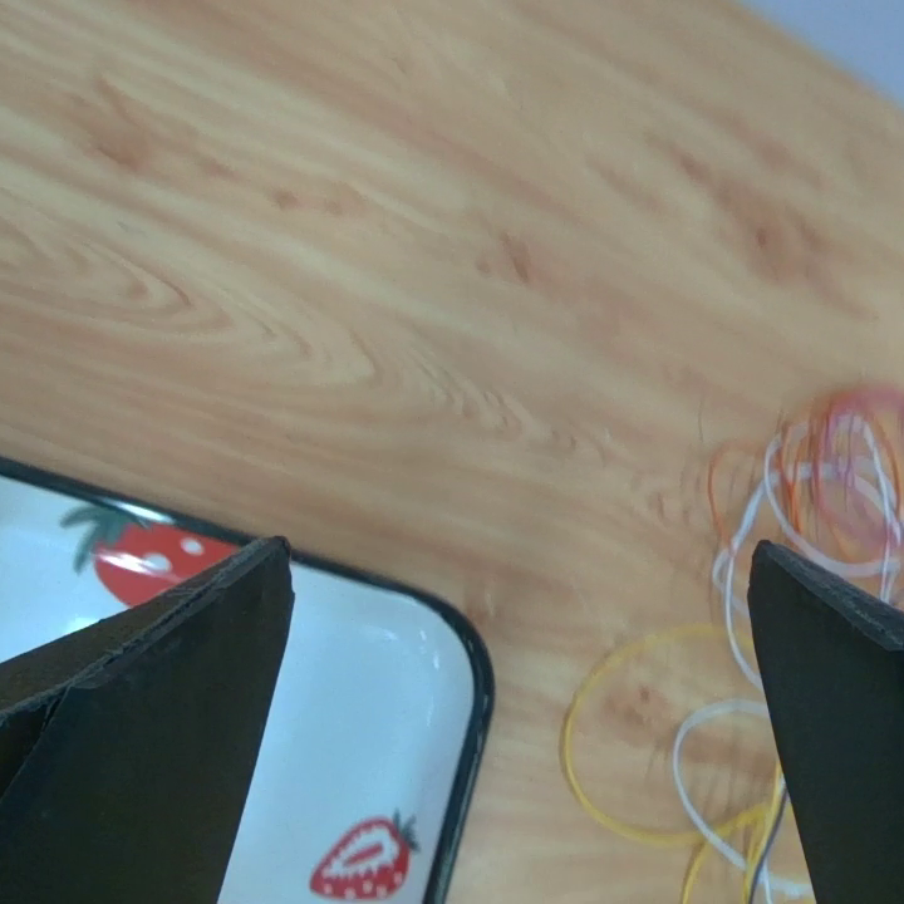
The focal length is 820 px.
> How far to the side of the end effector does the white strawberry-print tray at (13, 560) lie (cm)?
Looks like 18.7 cm left.
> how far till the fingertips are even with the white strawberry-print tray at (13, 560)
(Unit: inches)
Around 3.1 in to go.
